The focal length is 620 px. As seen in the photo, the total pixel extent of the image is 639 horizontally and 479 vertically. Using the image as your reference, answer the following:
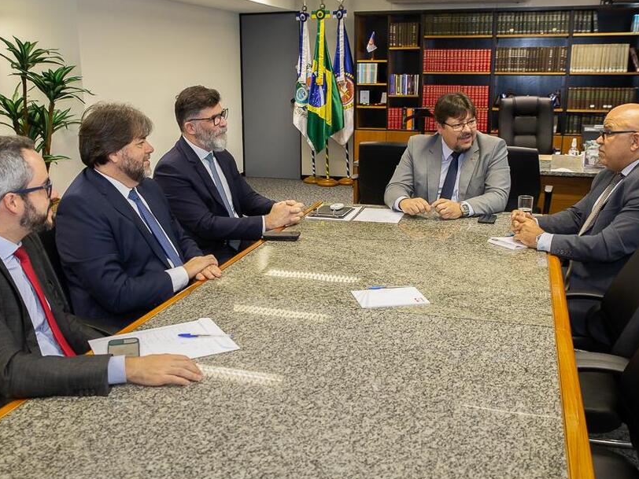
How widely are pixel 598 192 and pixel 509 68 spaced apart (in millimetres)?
5232

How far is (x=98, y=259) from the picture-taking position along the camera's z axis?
7.28 feet

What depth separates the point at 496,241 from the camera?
2.75 meters

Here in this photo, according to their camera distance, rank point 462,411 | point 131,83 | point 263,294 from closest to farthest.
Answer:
point 462,411, point 263,294, point 131,83

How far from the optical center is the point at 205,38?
788 centimetres

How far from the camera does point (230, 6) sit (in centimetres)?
785

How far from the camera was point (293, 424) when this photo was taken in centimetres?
127

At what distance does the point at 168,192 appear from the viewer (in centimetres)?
311

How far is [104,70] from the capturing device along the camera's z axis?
5954 millimetres

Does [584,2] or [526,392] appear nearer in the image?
[526,392]

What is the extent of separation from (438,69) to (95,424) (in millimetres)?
7470

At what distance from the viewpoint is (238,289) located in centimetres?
210

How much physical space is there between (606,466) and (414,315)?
627 millimetres

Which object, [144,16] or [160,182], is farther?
[144,16]

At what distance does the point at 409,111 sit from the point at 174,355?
6.99 metres

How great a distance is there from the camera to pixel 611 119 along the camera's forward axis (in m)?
2.89

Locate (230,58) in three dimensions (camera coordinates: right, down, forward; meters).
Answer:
(-1.24, -2.51, 8.60)

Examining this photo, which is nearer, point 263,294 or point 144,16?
point 263,294

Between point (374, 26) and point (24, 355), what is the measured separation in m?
7.75

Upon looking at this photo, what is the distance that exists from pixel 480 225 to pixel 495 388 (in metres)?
1.73

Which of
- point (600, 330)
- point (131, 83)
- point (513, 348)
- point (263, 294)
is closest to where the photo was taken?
point (513, 348)

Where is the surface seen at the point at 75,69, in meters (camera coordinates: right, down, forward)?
(-2.23, -1.56, 5.64)

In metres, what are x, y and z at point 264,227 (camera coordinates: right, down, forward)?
(-0.26, -0.06, 2.92)
